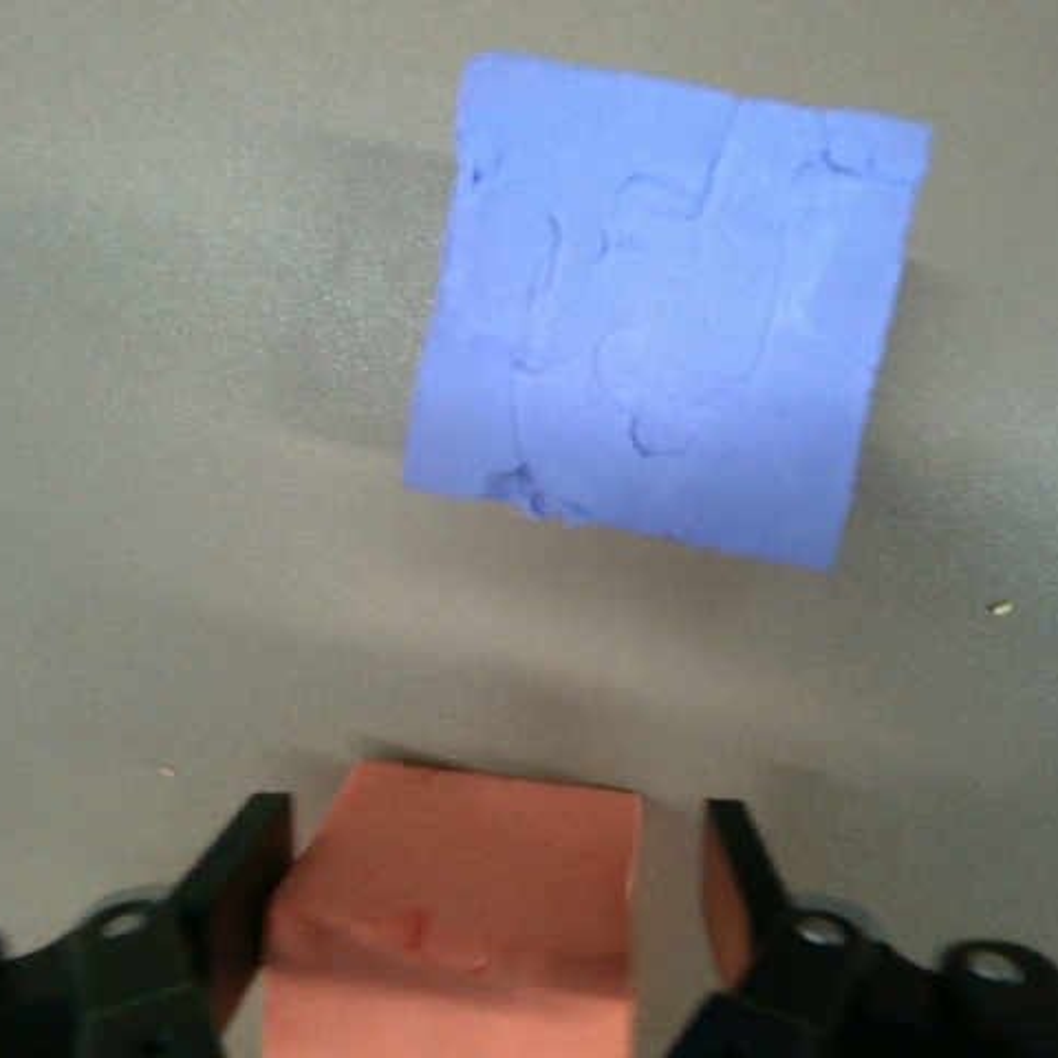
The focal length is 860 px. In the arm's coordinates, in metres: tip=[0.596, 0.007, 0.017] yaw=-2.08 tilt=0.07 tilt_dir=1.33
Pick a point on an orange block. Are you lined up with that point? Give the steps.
Orange block: at (452, 915)
Where the gripper would land: (497, 861)
Offset right in the picture ≈ -0.004 m
Offset up in the picture ≈ 0.003 m
Picture right, in the arm's axes = (cos(yaw), sin(yaw)) = (cos(-2.08), sin(-2.08)) = (-0.487, -0.873)
Picture up, in the arm's axes = (-sin(yaw), cos(yaw)) = (0.873, -0.487)
Move = offset right × picture right + offset up × picture up = -0.004 × (-0.487, -0.873) + 0.003 × (0.873, -0.487) = (0.005, 0.002) m
Goal = tip + move = (0.596, 0.007) + (0.005, 0.002) = (0.601, 0.009) m
Distance to move = √(0.005² + 0.002²) = 0.005 m
Lined up (within 0.02 m)? 0.005 < 0.02, so yes
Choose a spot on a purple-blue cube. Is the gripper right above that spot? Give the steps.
Purple-blue cube: at (673, 263)
Where the gripper would land: (497, 861)
Offset right in the picture ≈ 0.031 m
Offset up in the picture ≈ 0.103 m
Picture right, in the arm's axes = (cos(yaw), sin(yaw)) = (cos(-2.08), sin(-2.08)) = (-0.487, -0.873)
Picture up, in the arm's axes = (-sin(yaw), cos(yaw)) = (0.873, -0.487)
Move = offset right × picture right + offset up × picture up = 0.031 × (-0.487, -0.873) + 0.103 × (0.873, -0.487) = (0.075, -0.077) m
Goal = tip + move = (0.596, 0.007) + (0.075, -0.077) = (0.671, -0.070) m
Distance to move = √(0.075² + (-0.077)²) = 0.107 m
Lined up (within 0.02 m)? 0.107 ≥ 0.02, so no
